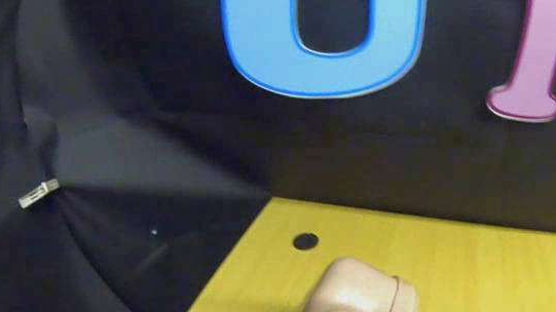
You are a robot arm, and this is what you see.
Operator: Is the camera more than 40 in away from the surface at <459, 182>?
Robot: no
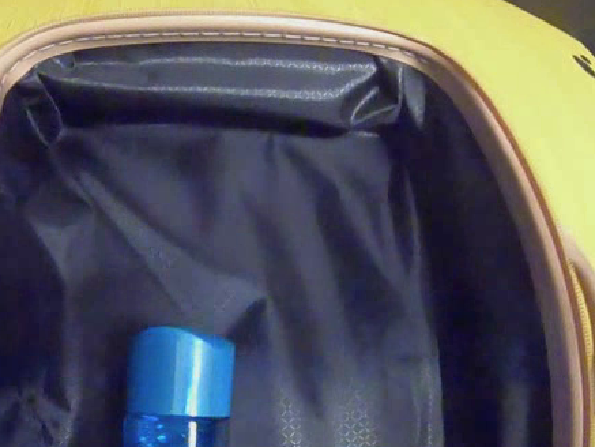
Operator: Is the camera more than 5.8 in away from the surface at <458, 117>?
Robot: yes
